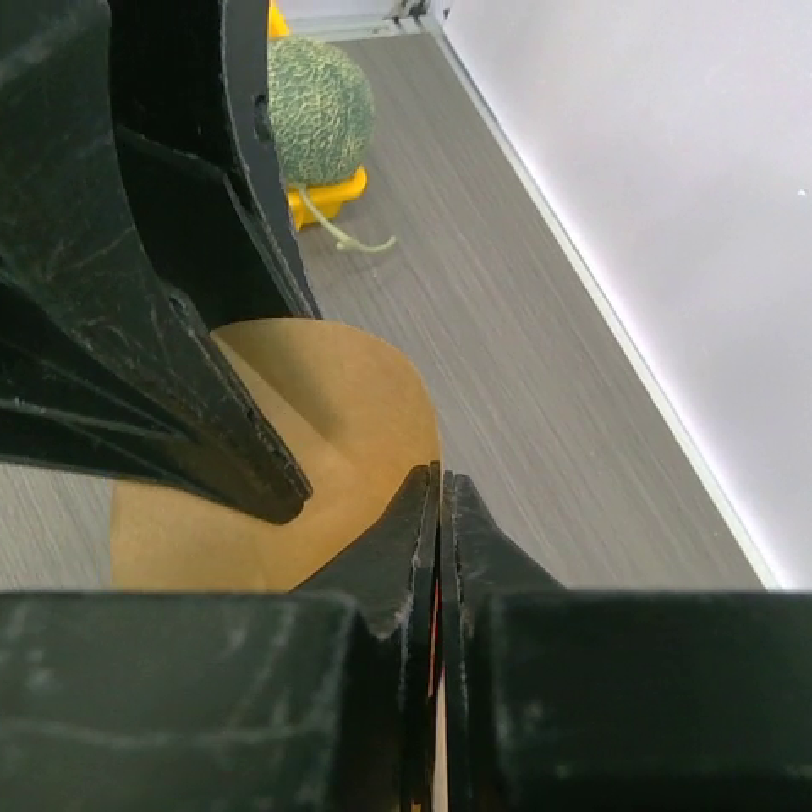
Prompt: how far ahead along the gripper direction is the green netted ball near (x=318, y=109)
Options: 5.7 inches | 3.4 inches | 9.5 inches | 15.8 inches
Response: 15.8 inches

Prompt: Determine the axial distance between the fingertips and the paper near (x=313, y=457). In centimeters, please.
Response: 0.8 centimeters

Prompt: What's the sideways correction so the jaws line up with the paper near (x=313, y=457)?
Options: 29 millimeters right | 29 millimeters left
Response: 29 millimeters left

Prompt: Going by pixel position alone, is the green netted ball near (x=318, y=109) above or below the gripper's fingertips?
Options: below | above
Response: above

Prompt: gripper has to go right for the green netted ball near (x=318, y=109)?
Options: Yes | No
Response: No

